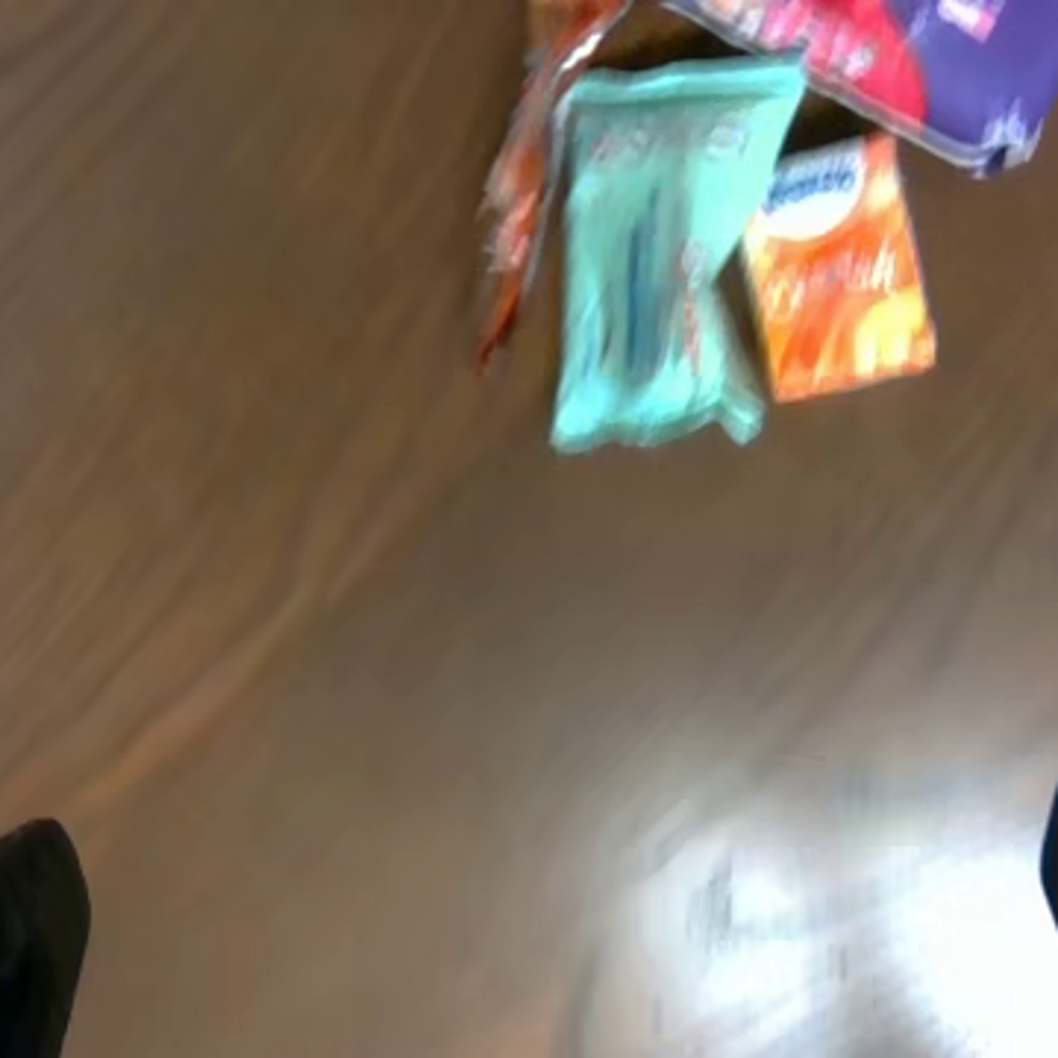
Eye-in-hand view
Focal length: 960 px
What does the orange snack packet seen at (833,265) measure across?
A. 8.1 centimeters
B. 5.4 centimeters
B. 5.4 centimeters
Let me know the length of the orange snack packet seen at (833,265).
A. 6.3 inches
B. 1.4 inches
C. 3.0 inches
C. 3.0 inches
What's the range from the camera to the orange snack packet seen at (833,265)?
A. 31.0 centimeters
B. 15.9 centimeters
A. 31.0 centimeters
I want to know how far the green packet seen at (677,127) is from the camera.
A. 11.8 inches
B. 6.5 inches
A. 11.8 inches
